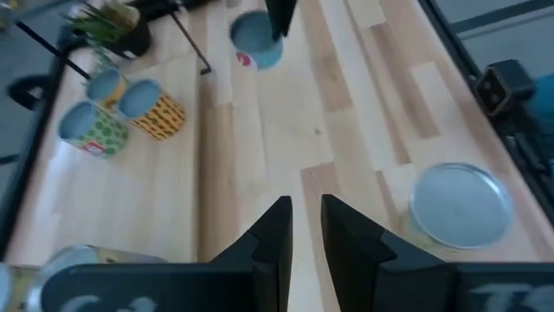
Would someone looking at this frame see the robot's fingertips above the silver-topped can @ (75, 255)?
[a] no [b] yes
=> [b] yes
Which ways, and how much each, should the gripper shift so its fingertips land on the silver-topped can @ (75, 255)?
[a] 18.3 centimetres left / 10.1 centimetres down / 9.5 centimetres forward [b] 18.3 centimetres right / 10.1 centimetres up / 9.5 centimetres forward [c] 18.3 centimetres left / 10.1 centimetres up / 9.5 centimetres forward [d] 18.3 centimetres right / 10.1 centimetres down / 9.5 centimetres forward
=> [a] 18.3 centimetres left / 10.1 centimetres down / 9.5 centimetres forward
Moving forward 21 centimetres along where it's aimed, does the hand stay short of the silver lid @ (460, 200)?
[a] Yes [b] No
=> [b] No
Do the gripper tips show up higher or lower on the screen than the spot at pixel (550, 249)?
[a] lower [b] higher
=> [b] higher
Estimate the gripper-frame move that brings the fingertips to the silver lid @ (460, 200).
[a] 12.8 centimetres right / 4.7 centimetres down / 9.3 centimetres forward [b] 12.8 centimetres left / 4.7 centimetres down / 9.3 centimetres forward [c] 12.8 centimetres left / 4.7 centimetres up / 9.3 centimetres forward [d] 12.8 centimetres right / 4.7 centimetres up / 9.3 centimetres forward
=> [a] 12.8 centimetres right / 4.7 centimetres down / 9.3 centimetres forward
